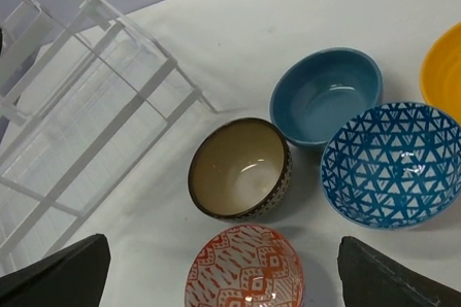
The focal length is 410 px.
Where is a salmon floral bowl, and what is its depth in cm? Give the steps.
Location: (245, 280)
Edges: (185, 292), (303, 292)
Apparent span = 303 − 185 = 118 px
Real span ≈ 11.0 cm
Depth = focal length × real span ÷ apparent span = 410 × 11.0 ÷ 118 = 38.2 cm
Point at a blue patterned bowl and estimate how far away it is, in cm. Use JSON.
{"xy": [397, 162], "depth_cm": 37.7}
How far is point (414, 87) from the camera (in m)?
0.413
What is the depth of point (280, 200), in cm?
39.4
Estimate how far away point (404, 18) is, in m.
0.452
